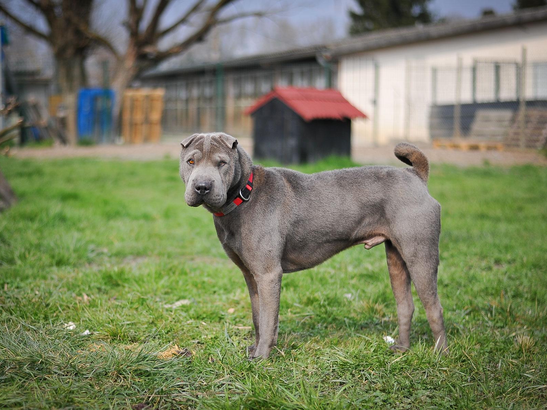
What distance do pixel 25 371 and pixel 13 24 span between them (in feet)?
76.3

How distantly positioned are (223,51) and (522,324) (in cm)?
5536

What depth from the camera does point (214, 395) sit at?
2875 mm

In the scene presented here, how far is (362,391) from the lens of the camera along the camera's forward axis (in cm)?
302

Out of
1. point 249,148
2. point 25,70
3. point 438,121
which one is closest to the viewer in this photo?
point 249,148

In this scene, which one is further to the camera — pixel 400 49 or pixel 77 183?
pixel 400 49

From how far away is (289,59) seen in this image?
24.8m

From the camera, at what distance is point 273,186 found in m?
3.50

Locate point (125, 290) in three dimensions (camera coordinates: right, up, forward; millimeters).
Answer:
(-1282, -746, 4727)

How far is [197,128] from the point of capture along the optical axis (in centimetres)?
3057

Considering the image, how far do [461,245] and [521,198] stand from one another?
3478 millimetres

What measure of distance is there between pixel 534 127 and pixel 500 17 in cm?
509

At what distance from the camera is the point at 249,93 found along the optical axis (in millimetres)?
29091

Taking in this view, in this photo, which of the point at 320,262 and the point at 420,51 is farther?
the point at 420,51

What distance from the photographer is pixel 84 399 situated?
2.66m

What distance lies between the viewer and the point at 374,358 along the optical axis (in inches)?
132

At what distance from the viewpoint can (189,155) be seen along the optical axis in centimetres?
316

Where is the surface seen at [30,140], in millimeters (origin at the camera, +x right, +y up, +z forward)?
(-9162, 2429, 20591)

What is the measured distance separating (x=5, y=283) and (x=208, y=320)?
1.94 m

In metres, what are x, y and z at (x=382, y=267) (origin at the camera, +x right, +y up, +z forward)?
(1.13, -0.65, 5.60)

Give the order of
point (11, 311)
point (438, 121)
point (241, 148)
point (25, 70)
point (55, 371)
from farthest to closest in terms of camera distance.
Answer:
point (25, 70) → point (438, 121) → point (11, 311) → point (241, 148) → point (55, 371)

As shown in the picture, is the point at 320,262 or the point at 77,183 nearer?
the point at 320,262

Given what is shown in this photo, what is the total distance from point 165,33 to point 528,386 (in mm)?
21562
